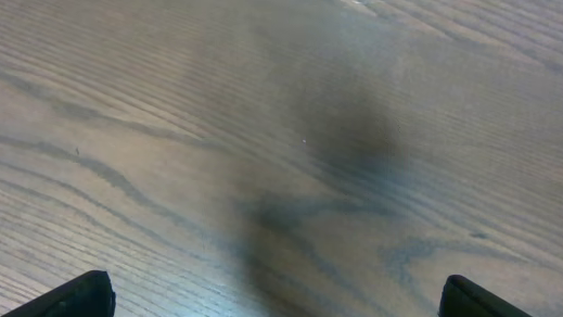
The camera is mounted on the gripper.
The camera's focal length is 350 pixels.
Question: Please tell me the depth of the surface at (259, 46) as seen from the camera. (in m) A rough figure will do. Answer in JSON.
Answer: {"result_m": 0.33}

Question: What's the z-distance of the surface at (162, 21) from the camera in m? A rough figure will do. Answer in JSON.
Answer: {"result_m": 0.34}

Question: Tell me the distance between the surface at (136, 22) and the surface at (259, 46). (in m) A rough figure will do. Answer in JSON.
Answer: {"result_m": 0.12}

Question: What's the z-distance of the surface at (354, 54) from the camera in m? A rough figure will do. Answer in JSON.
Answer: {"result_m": 0.33}

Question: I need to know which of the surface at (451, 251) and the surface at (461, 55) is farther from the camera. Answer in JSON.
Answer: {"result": "surface at (461, 55)"}

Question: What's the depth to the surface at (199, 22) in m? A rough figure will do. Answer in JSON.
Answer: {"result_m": 0.34}

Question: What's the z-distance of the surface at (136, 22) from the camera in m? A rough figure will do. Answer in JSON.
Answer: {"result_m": 0.34}

